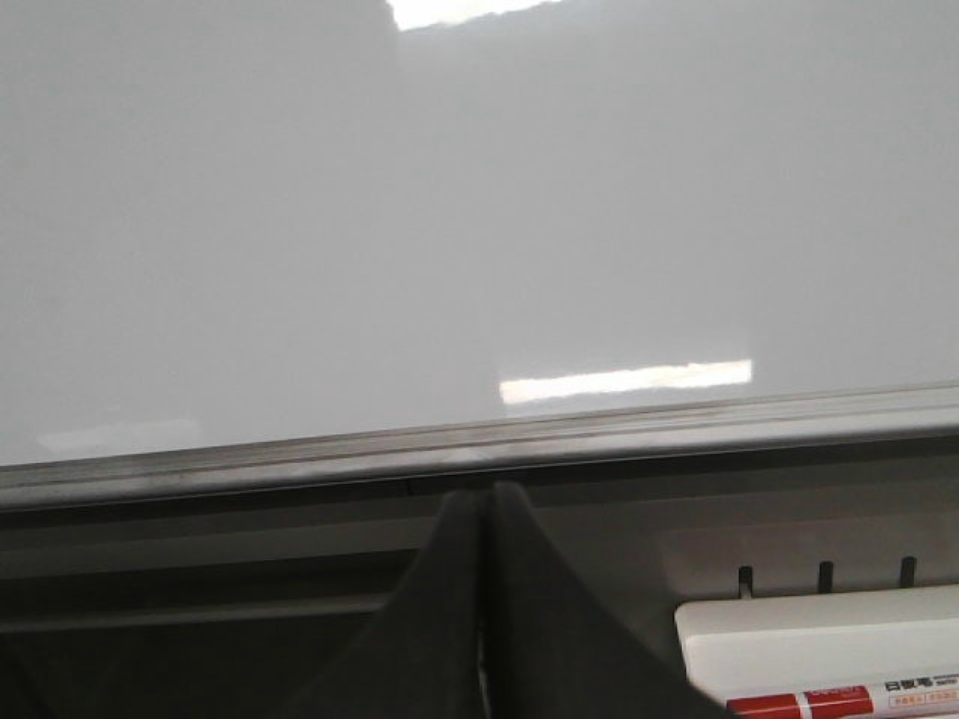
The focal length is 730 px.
In 3D, how far are the fingertips from the whiteboard at <448, 208>, in centimeters?
Answer: Right now, the whiteboard at <448, 208> is 22.3cm from the gripper tips.
Would lining up on the white tray at <826, 643> mean heading right?
Answer: Yes.
Robot, how far up or down in your own frame do you need to shift to line up with the white tray at <826, 643>, in centimeters?
Answer: The vertical component of the white tray at <826, 643>'s offset from the gripper axis, in the wrist image, is 19.8cm down.
would 32cm of forward travel leave the gripper short of the white tray at <826, 643>
Answer: No.
